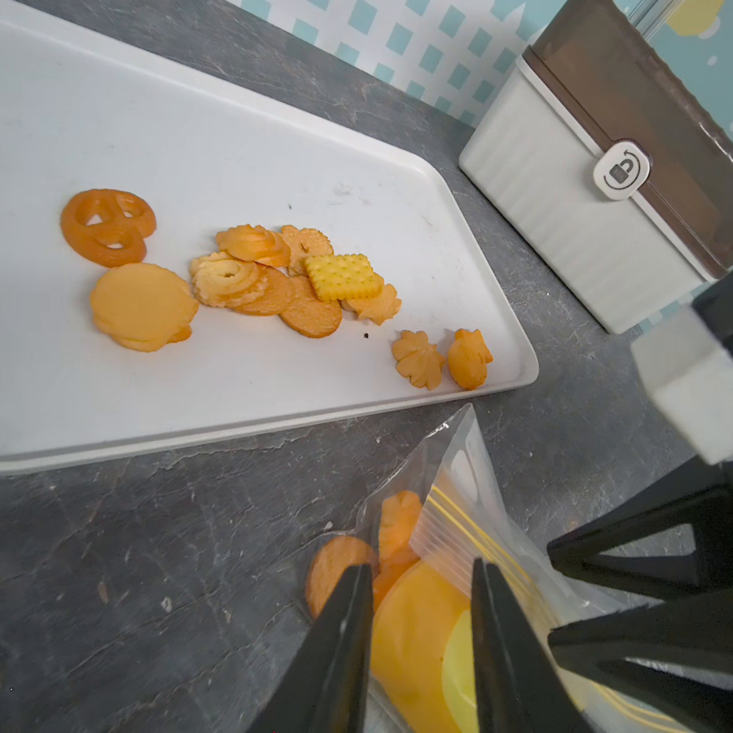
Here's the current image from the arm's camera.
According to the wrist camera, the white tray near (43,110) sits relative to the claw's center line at 9.9 centimeters up.
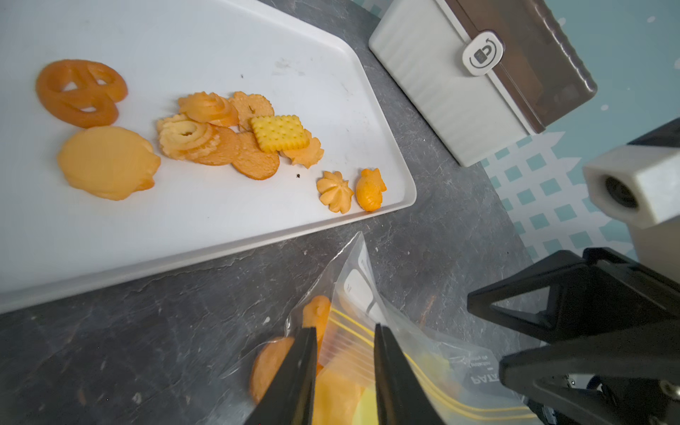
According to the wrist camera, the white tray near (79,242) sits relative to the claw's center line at 1.6 centimeters up.
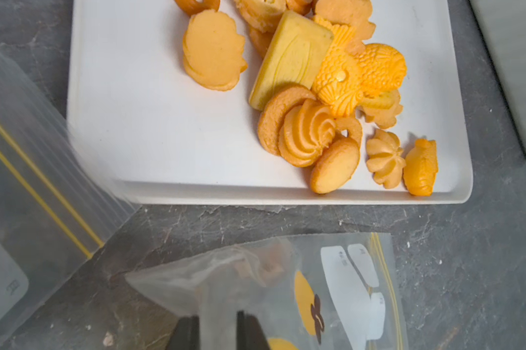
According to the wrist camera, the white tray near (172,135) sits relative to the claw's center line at 1.5 centimeters up.
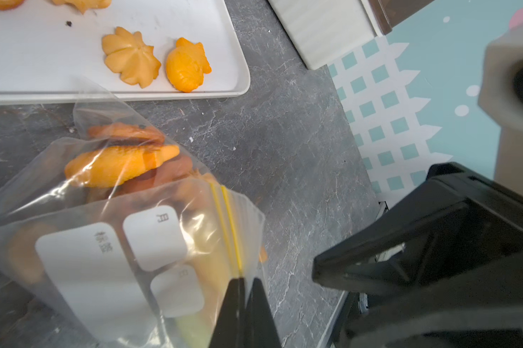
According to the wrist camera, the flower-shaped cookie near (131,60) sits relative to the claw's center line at 6.9 centimeters up.
